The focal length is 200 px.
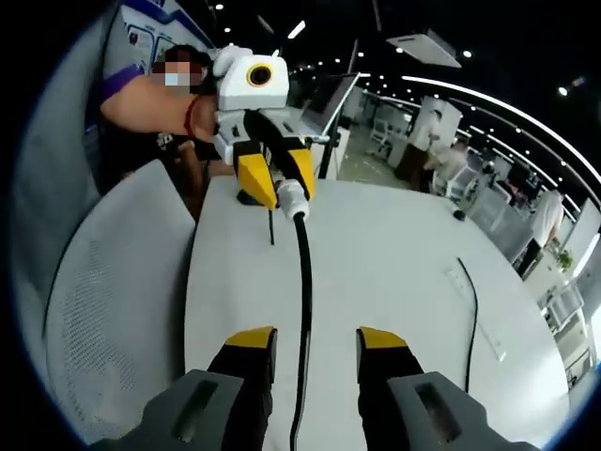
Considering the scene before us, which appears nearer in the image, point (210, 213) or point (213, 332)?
point (213, 332)

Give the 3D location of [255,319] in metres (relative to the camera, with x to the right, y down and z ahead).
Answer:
(-0.077, 0.123, 0.260)

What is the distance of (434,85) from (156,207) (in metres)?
5.887

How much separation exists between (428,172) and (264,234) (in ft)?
10.254

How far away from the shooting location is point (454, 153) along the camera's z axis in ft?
6.952

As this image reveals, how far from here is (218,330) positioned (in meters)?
0.231

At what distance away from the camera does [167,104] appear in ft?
0.640

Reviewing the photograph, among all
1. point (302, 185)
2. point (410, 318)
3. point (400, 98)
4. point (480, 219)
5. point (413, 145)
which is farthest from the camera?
point (400, 98)

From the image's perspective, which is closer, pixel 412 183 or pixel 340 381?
pixel 340 381

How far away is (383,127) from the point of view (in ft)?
12.907

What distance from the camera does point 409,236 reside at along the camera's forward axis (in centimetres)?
52.0

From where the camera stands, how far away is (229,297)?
0.276 m

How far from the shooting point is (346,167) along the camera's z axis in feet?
10.582

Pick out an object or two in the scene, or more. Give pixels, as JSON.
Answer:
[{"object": "cable", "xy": [305, 272]}]

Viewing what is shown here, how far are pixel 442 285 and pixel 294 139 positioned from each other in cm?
45.5

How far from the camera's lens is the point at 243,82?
0.498ft

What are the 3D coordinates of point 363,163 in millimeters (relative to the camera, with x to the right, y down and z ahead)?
(1086, -1415, 3708)

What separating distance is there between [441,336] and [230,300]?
0.383 meters
